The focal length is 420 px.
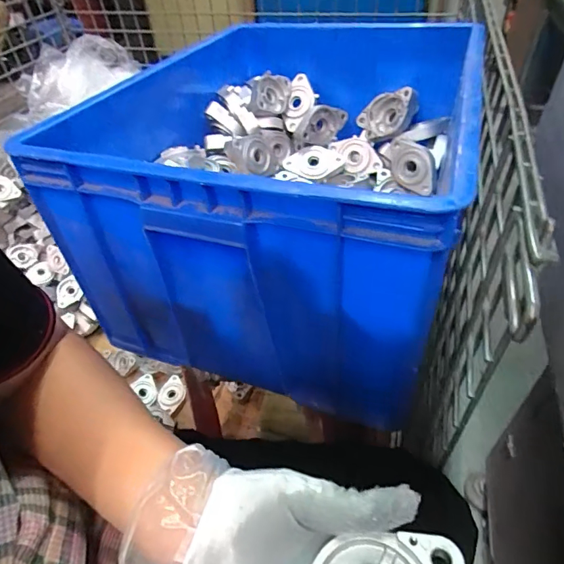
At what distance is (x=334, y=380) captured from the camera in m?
0.44

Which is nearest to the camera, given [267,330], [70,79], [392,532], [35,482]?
[392,532]

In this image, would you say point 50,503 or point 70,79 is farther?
point 70,79

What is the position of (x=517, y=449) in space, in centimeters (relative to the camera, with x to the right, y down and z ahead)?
(39.7, 28.0, 73.9)

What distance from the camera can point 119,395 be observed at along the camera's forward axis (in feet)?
1.10

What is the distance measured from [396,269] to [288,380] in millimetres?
207

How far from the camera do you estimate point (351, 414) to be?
46.8 centimetres

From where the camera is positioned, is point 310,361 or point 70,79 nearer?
point 310,361

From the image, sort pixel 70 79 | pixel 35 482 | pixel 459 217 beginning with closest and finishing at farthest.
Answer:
pixel 459 217 < pixel 35 482 < pixel 70 79

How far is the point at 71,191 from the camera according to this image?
0.38m

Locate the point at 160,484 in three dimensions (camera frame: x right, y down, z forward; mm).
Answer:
(-75, 124, 270)

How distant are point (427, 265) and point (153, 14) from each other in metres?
1.19

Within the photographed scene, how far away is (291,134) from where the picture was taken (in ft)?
2.39

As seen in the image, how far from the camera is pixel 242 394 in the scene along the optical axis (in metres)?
1.02

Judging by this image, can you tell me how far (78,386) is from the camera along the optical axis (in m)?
0.33

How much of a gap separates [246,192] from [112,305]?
288 mm

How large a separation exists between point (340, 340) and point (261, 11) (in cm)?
103.9

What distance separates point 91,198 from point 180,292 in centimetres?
12.6

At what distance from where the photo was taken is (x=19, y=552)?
280 millimetres

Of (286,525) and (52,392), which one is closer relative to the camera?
(286,525)

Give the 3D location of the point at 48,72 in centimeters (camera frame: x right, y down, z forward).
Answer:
(-65.5, -58.8, 113.5)

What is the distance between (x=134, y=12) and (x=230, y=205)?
1.12m

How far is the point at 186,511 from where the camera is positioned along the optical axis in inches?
10.16
